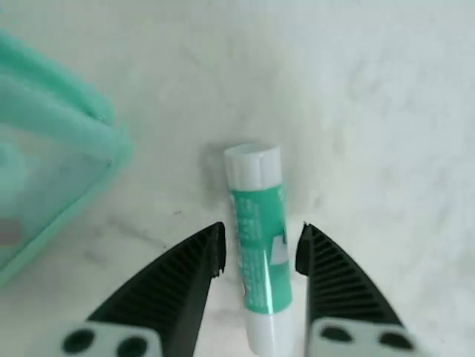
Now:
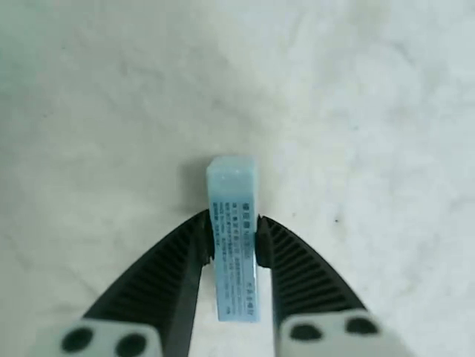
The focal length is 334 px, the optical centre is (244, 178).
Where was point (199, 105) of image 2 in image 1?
hidden
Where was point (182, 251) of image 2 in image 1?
on the gripper
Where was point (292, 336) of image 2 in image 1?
on the gripper
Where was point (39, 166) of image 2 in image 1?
hidden
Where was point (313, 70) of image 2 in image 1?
[411, 269]
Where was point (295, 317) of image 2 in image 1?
on the gripper
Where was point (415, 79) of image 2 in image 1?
out of view
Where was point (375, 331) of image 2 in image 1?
on the gripper
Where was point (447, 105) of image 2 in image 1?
out of view
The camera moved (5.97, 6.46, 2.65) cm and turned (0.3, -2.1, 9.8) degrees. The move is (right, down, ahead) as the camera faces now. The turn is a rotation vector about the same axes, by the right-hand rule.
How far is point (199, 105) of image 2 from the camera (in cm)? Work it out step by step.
Same point in image 1: hidden, so can't triangulate
Depth ≈ 12.0 cm
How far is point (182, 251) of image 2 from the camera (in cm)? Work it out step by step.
Same point in image 1: it moves with the camera, so can't triangulate
Depth ≈ 10.6 cm
